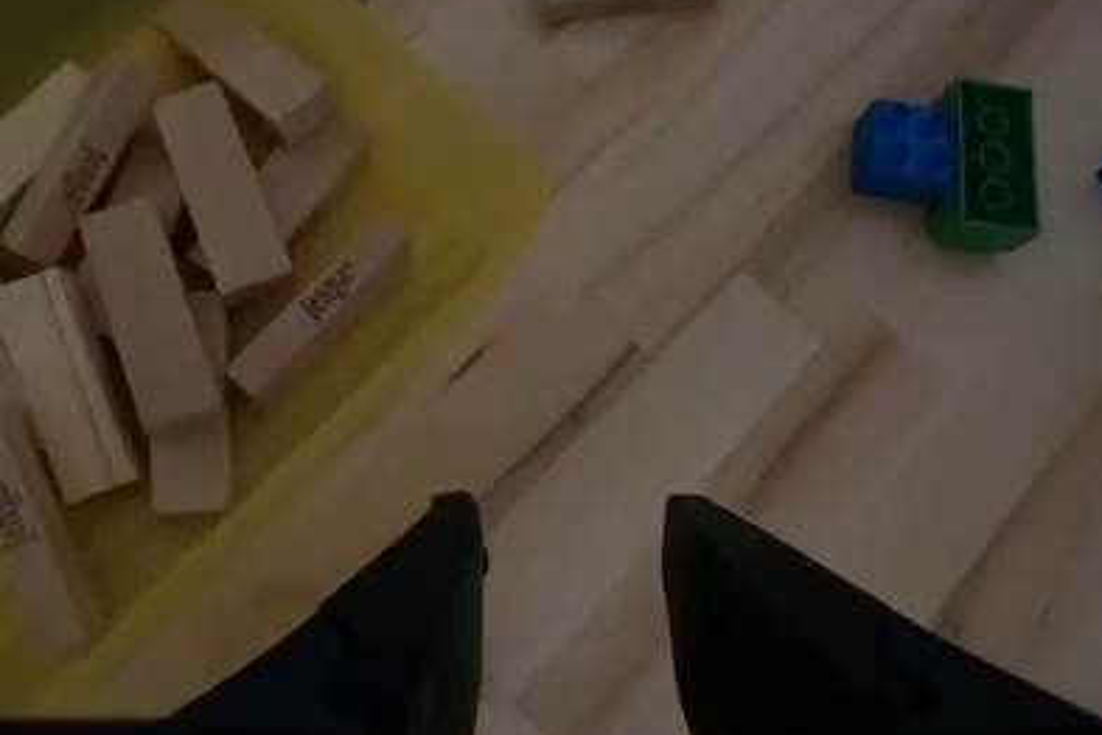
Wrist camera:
**If the plain tan wooden block at pixel <335, 298> were pulled directly toward the small blue brick at pixel <901, 158>, would it move to the right or left in the image?**
right

**Would a hand coming straight in from the right edge of the frame pass the small blue brick at pixel <901, 158>'s horizontal position before reaching the plain tan wooden block at pixel <335, 298>'s?**
yes

